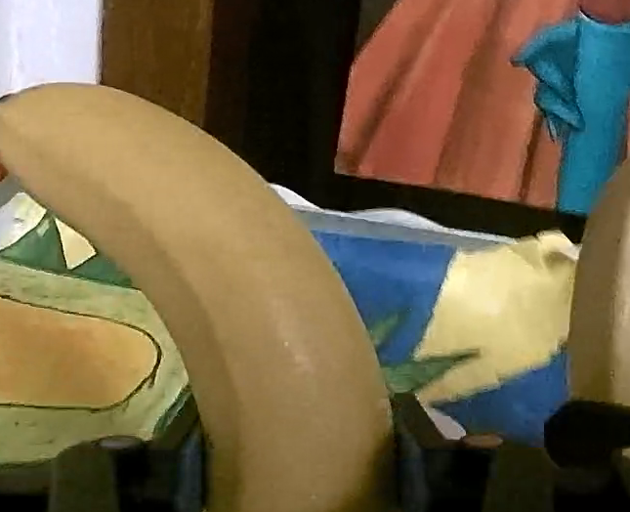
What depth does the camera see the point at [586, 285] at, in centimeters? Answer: 16.4 cm
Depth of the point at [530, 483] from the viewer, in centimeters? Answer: 9.2 cm
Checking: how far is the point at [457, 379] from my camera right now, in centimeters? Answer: 35.0 cm
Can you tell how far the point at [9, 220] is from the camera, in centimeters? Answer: 39.6 cm
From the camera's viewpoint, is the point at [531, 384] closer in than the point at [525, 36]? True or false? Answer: true
